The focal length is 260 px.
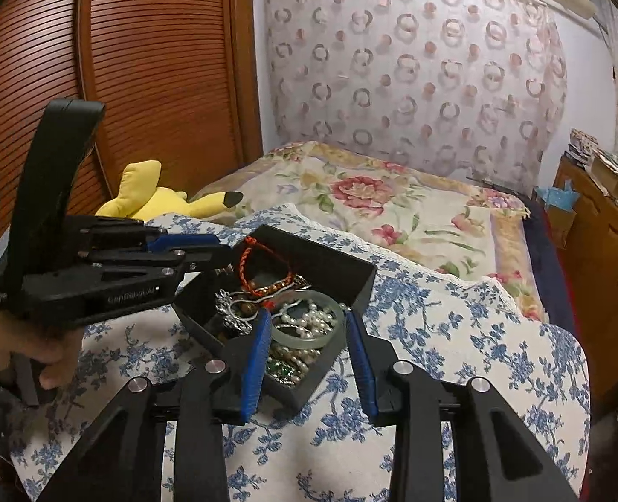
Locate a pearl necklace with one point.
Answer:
(316,319)

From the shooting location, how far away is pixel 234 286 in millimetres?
255

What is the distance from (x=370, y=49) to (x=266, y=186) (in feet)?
4.508

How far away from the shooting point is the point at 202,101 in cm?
93.0

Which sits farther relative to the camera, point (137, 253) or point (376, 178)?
point (376, 178)

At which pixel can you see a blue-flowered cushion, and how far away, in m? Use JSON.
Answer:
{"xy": [459, 327], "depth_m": 0.223}

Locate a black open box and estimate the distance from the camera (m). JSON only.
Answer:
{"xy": [344, 270], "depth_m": 0.235}

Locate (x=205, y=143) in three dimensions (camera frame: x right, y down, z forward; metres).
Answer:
(-0.460, -0.480, 1.040)

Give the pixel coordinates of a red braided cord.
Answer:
[252, 259]

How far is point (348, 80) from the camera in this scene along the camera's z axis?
1.629 m

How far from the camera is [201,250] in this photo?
0.168 metres

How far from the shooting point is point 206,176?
110.8cm

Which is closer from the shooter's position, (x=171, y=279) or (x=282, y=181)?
(x=171, y=279)

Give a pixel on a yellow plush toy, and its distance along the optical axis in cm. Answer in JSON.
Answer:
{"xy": [156, 199], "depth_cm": 59.9}

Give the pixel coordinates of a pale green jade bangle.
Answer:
[296, 341]

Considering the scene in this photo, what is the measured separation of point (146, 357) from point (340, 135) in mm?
2049

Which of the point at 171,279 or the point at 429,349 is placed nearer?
the point at 171,279

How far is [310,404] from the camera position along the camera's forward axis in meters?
0.181

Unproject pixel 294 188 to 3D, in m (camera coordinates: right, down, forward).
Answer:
(-0.058, -0.253, 1.040)

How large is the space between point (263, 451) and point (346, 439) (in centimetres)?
6.2

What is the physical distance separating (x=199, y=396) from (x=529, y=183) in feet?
7.183

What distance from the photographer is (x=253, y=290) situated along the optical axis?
25.0cm

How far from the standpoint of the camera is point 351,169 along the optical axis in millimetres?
1208
